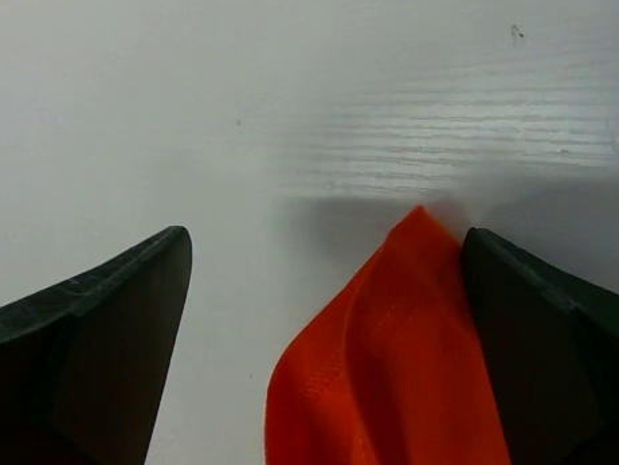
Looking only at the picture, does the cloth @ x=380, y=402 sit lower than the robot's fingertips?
yes

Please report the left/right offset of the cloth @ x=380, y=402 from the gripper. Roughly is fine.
2 cm to the right

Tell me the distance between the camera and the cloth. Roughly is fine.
about 15 cm

